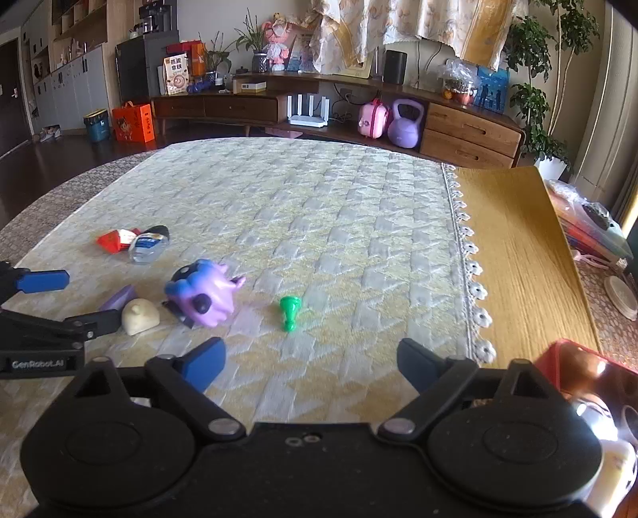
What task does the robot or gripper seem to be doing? Handling small objects on a table
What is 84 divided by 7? 84 divided by 7 is 12.
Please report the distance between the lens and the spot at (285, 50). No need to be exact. 5 feet
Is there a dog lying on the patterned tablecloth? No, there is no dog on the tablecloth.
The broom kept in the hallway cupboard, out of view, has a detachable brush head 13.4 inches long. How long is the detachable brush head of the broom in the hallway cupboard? The brush head is 13.4 inches long.
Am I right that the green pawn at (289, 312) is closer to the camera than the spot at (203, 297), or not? Nope
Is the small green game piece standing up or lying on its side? Standing upright
